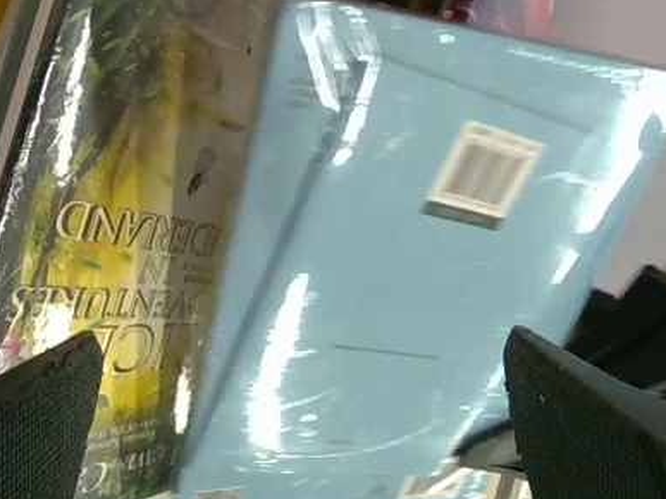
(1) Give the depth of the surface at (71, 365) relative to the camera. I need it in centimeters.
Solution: 12.5 centimeters
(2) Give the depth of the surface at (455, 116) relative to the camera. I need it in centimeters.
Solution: 19.3 centimeters
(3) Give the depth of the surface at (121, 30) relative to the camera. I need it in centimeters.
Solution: 17.5 centimeters
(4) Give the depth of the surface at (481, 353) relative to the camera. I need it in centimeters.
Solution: 25.8 centimeters
